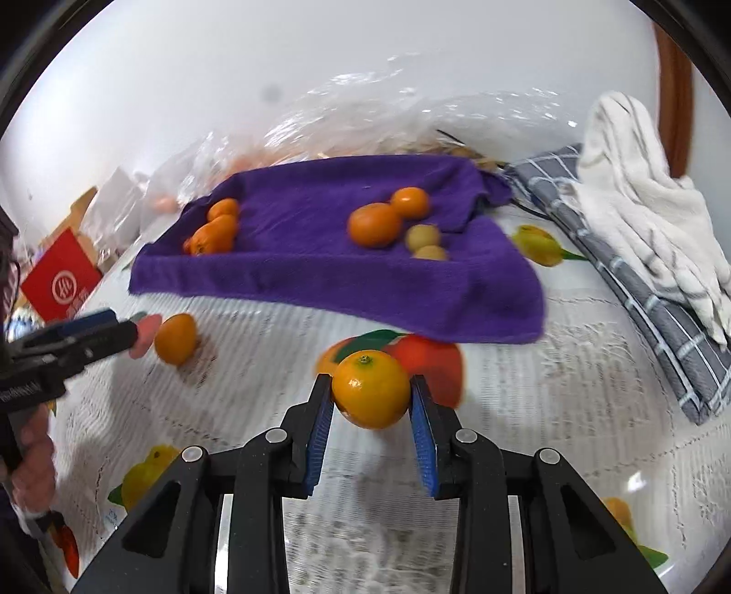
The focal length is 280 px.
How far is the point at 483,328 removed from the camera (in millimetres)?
151

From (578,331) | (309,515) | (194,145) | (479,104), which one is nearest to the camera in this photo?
(309,515)

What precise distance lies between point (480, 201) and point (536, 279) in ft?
0.294

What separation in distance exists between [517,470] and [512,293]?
0.106 metres

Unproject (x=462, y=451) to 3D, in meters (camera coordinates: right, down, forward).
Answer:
(0.026, 0.040, 0.070)

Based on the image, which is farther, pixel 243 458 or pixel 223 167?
pixel 223 167

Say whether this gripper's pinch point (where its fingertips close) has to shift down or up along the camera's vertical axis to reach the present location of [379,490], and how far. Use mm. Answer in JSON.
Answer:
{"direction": "down", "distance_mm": 44}

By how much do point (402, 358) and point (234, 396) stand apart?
0.336 feet

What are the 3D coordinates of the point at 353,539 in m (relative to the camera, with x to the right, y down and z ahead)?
(-0.007, 0.099, 0.092)

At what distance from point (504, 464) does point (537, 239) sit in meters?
0.216

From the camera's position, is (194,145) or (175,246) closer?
(175,246)

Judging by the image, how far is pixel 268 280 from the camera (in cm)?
18.5

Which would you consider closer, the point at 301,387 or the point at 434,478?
the point at 434,478

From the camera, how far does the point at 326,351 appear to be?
0.540ft

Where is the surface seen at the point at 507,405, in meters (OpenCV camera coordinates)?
(0.070, 0.049, 0.125)

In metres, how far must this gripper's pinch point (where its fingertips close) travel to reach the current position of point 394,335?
0.045

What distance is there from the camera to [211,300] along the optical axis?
0.213 meters

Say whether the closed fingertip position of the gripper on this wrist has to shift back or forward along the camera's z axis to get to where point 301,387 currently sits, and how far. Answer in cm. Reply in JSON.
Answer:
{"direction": "forward", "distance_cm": 2.0}

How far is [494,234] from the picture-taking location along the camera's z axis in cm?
16.2

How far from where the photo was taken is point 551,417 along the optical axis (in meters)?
0.115

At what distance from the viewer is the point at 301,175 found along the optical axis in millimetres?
327

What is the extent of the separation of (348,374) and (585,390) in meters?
0.132

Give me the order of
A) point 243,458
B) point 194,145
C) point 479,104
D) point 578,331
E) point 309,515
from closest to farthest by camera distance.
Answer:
point 243,458 → point 309,515 → point 578,331 → point 479,104 → point 194,145

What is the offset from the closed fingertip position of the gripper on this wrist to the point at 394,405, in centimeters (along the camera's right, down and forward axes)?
(0.8, -0.1, -2.9)

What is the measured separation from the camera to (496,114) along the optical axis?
236 millimetres

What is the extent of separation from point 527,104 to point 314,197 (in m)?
0.272

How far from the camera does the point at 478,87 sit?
261 mm
